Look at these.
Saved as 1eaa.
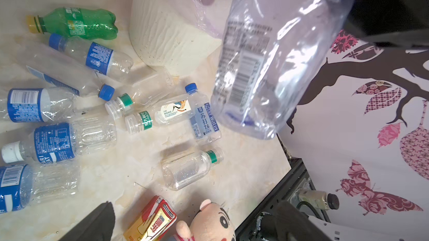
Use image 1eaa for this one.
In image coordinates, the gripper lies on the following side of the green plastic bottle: right.
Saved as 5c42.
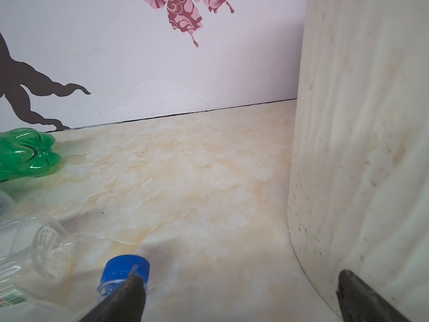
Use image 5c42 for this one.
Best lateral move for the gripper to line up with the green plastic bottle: left.
